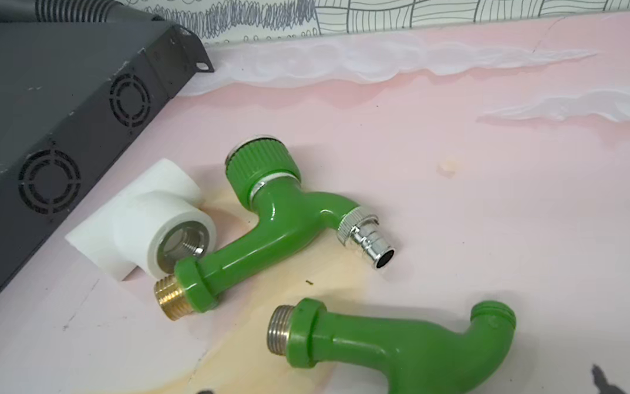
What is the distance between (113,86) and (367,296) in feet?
0.786

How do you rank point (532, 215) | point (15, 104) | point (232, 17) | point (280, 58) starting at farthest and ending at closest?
point (232, 17)
point (280, 58)
point (15, 104)
point (532, 215)

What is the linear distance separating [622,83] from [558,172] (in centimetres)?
11.2

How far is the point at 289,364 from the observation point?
17.7 centimetres

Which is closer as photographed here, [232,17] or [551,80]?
[551,80]

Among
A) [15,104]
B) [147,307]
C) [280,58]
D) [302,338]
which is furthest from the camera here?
[280,58]

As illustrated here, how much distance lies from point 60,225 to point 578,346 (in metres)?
0.310

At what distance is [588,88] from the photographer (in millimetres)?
262

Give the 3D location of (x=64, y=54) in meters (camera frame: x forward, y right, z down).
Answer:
(0.359, -0.189, -0.105)

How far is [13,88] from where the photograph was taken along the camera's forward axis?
0.336 metres

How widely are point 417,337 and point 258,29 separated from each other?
1.235ft

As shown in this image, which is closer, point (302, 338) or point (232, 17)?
point (302, 338)

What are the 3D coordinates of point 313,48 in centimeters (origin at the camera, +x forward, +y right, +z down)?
(38.6, 0.2, -13.3)

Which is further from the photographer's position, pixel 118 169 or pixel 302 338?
pixel 118 169

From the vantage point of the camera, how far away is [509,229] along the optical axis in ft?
0.669

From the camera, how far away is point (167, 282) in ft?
0.694

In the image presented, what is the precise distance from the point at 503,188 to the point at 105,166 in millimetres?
278

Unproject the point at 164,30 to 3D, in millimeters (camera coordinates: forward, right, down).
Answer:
(359, -119, -129)

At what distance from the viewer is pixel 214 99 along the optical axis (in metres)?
0.359

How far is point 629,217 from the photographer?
7.40 inches

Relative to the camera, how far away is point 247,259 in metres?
0.214

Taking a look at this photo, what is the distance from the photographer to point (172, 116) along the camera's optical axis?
1.166 feet

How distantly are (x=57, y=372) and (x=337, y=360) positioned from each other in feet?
0.458
